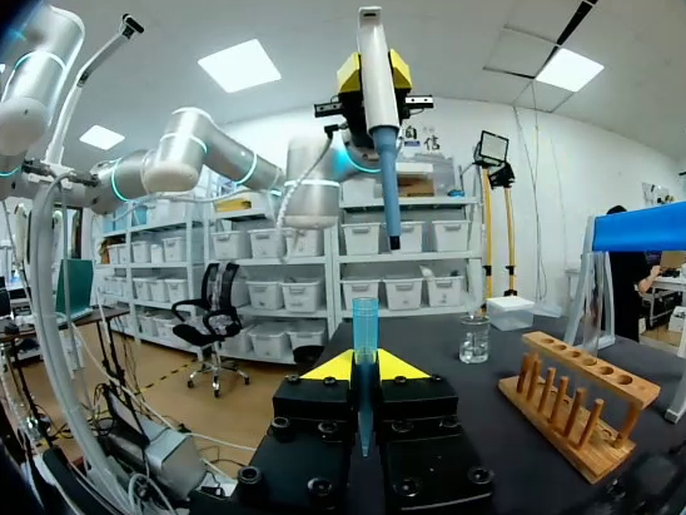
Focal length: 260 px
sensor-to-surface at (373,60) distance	0.16 m.
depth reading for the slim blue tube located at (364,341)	0.11 m.
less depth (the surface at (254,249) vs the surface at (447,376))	The surface at (447,376).
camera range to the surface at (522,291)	2.18 m.
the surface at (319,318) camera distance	2.37 m.
